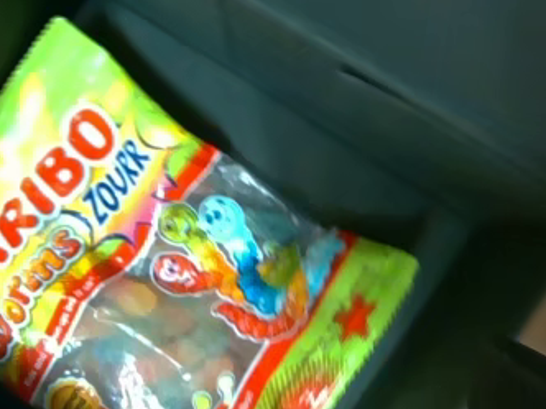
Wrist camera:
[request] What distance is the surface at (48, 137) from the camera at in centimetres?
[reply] 20.5 centimeters, roughly.
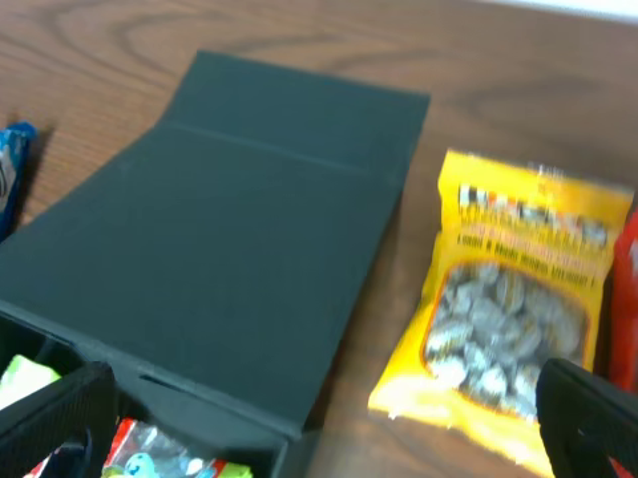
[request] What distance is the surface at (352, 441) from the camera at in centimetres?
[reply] 24.8 centimeters, roughly.
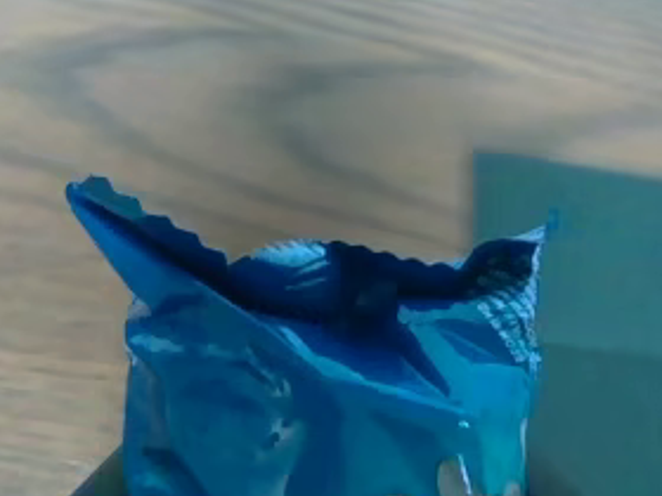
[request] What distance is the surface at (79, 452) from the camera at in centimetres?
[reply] 25.5 centimeters, roughly.
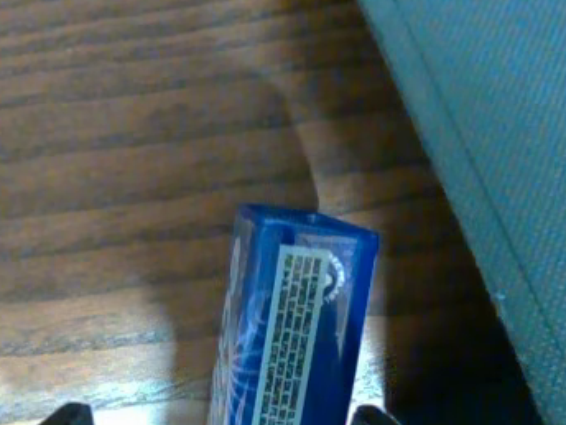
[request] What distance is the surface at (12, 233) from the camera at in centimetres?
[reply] 11.4 centimeters, roughly.
